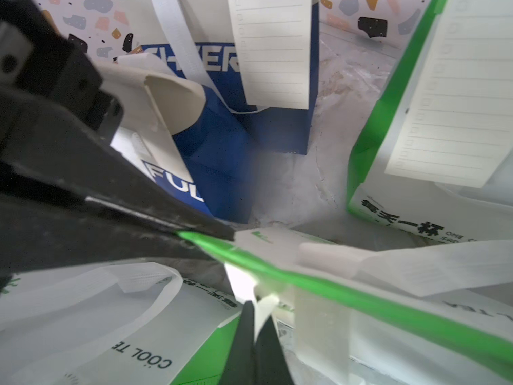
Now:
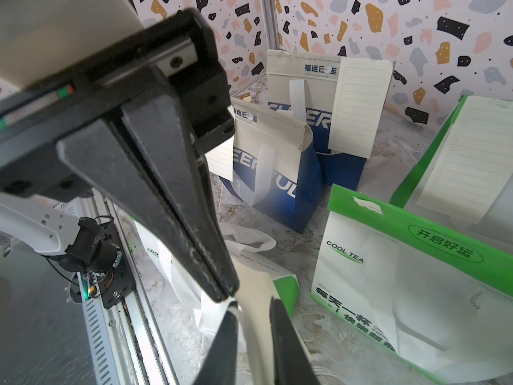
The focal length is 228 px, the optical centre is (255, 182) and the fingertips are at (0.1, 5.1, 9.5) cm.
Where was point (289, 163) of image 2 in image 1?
[165, 151]
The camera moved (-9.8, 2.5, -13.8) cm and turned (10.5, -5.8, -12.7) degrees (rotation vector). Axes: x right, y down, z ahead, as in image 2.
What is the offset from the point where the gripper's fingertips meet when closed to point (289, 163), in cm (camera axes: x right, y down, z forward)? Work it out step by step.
Match in image 1: (165, 151)
Lens distortion: small
Without the rotation = (165, 151) rotated by (-10.5, 5.8, 12.7) degrees = (196, 177)
Disparity in x = 196 − 289 = -93 px
Pixels from centre = 196 − 255 = -59 px
Depth = (focal length × move right − pixels from centre × move ahead) / disparity = (228 × (-9.8) − (-59) × (-13.8)) / (-93) = (-2234.4 − 814.2) / (-93) = -3048.6 / (-93) = 32.8 cm
Right of the camera ≈ 4.9 cm
Down from the camera ≈ -2.5 cm
From the fingertips = (right, down, depth) − fingertips = (4.9, -2.5, 32.8) − (0.1, 5.1, 9.5) = (4.8, -7.6, 23.3) cm
Between the fingers? no
